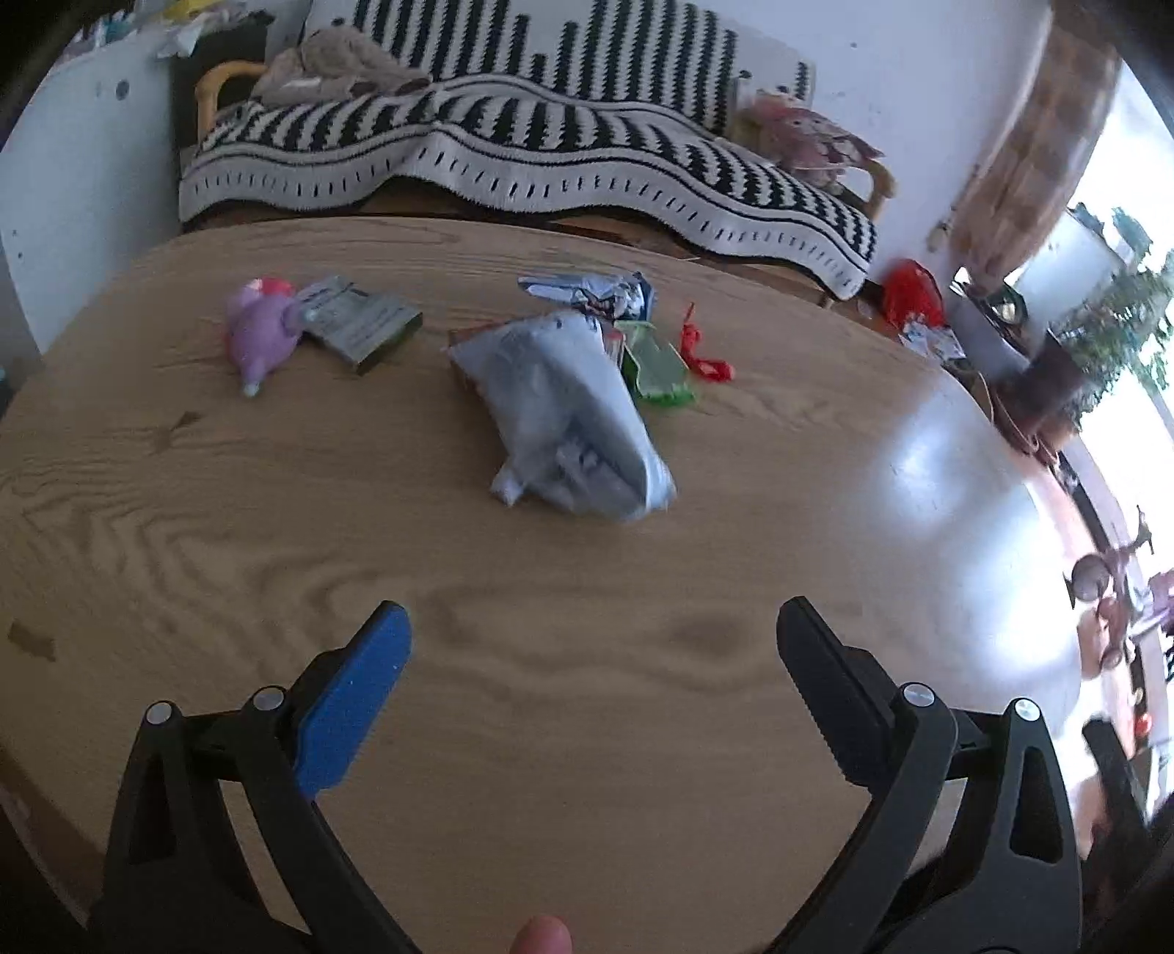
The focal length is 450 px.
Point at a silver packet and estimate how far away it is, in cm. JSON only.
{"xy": [360, 323], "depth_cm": 24.6}
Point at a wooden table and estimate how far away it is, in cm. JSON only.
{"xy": [219, 514], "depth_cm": 16.8}
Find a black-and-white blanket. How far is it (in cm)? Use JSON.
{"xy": [513, 147], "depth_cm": 65.4}
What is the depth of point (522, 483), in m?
0.207
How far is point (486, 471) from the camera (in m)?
0.223
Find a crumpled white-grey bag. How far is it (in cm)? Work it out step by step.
Location: (564, 403)
Edges: (530, 318), (591, 514)
Size in pixels = √((591 − 530)² + (514 − 318)²) = 205 px
Physical size ≈ 9.0 cm
Depth = focal length × physical size / size in pixels = 450 × 9.0 / 205 = 19.8 cm
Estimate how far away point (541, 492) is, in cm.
20.3
